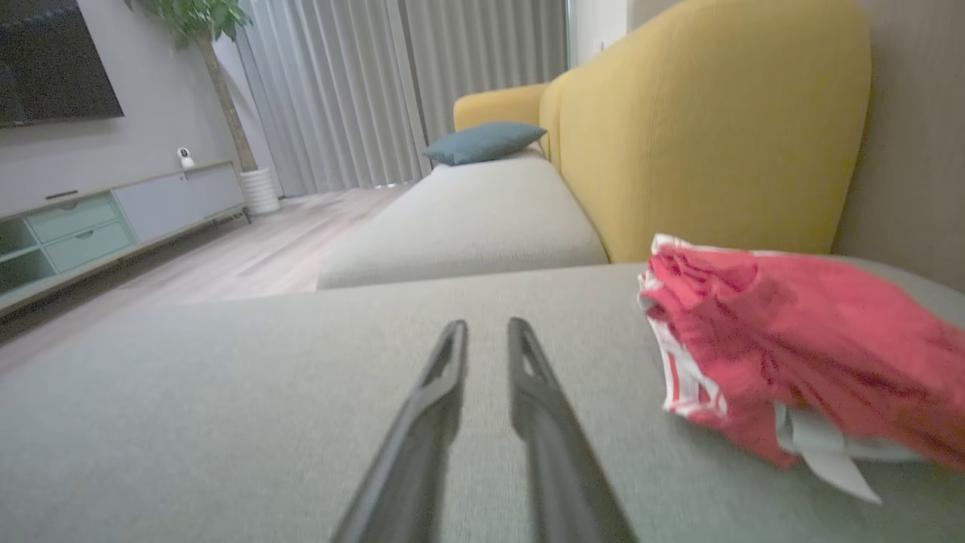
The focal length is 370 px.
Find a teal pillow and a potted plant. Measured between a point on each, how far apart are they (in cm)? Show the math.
Teal pillow: pixel (480, 144), depth ≈ 166.2 cm
Potted plant: pixel (199, 19), depth ≈ 259.2 cm
Difference in the image plane ≈ 247.1 cm
Depth difference = 259.2 − 166.2 = 93.0 cm
Straight-line distance = √(difference in the image plane² + depth difference²) = √(247.1² + 93.0²) = 264.0 cm
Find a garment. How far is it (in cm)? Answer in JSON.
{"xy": [802, 332], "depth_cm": 16.3}
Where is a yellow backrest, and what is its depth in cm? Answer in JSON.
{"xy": [709, 125], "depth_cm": 47.8}
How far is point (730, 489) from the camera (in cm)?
18.6
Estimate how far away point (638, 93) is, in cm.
51.6
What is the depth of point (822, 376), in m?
0.165
